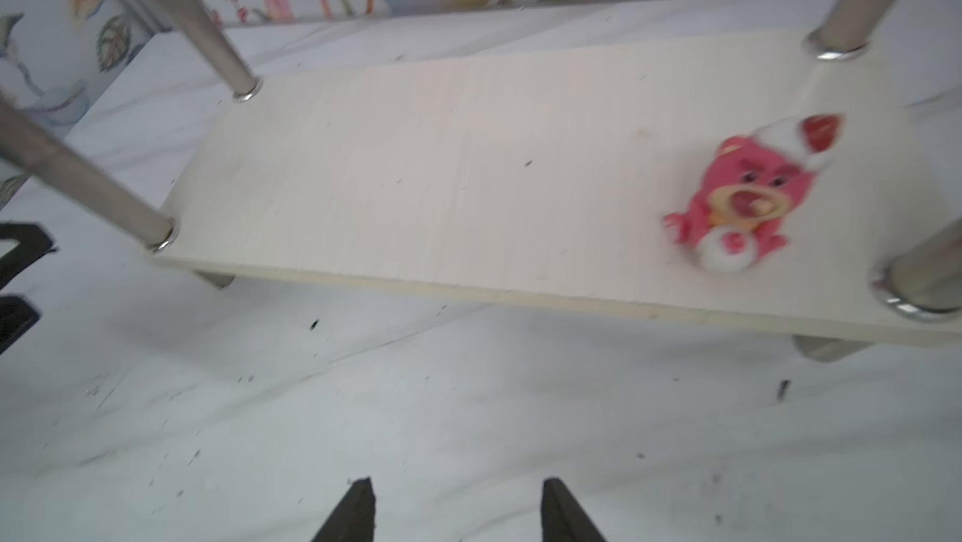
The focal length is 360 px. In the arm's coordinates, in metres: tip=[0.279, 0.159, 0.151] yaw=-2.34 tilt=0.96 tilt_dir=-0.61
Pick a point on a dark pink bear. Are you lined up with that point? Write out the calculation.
Dark pink bear: at (745, 196)
Going straight down, the gripper lands at: (502, 493)
Offset right in the picture ≈ 0.118 m
Offset up in the picture ≈ 0.100 m
Picture right, in the arm's axes = (cos(yaw), sin(yaw)) = (cos(-2.34), sin(-2.34)) = (-0.696, -0.718)
Picture up, in the arm's axes = (-sin(yaw), cos(yaw)) = (0.718, -0.696)
Move = offset right · picture right + offset up · picture up = 0.118 · (-0.696, -0.718) + 0.100 · (0.718, -0.696) = (-0.010, -0.154) m
New position = tip + move = (0.279, 0.159) + (-0.010, -0.154) = (0.269, 0.005) m
Distance to move = √((-0.010)² + (-0.154)²) = 0.154 m
Lined up (within 0.02 m)? 0.154 ≥ 0.02, so no
